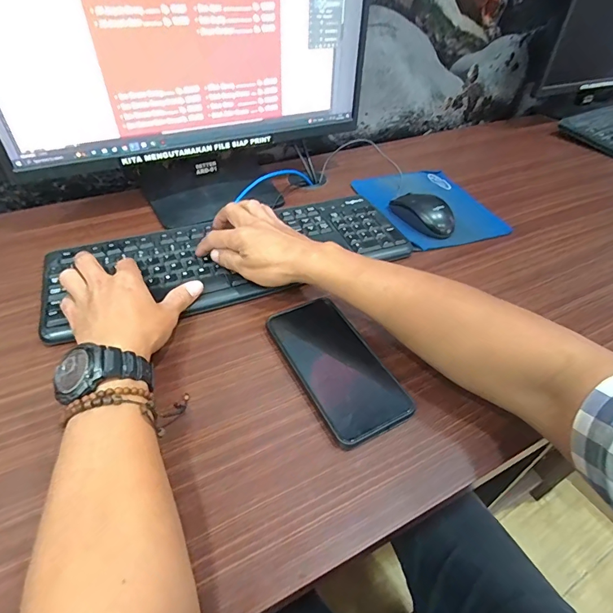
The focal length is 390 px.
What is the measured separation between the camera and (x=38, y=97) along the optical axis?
0.446 metres

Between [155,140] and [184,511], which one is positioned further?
[155,140]

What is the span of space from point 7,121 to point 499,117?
38.39 inches

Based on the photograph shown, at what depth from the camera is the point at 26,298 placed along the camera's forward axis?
0.449 meters

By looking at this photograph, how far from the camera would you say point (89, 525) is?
220 millimetres

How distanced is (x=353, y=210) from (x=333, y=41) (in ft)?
0.773

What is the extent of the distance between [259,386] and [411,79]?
2.344ft

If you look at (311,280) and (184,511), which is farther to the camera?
(311,280)

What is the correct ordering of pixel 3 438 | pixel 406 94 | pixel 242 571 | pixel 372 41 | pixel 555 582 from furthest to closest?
pixel 555 582
pixel 406 94
pixel 372 41
pixel 3 438
pixel 242 571

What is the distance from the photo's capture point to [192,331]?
1.362 ft

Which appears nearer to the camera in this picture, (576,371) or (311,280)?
(576,371)

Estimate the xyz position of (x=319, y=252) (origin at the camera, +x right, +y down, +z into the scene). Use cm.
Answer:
(1.3, -5.4, 38.6)

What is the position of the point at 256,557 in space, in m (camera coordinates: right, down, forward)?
(-0.035, 0.174, 0.271)

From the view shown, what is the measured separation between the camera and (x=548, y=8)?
2.766ft

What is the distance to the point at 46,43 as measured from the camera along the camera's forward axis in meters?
0.422

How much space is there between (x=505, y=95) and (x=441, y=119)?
7.30 inches

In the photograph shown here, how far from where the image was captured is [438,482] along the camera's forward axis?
316mm

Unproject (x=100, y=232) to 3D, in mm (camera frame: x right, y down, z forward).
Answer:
(-289, -103, 548)

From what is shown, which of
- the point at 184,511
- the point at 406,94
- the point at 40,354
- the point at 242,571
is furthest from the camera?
the point at 406,94

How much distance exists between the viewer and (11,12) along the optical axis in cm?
39.6

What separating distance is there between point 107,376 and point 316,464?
174 millimetres

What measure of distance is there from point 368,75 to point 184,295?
22.88 inches

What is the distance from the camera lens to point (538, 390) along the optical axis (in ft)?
0.968
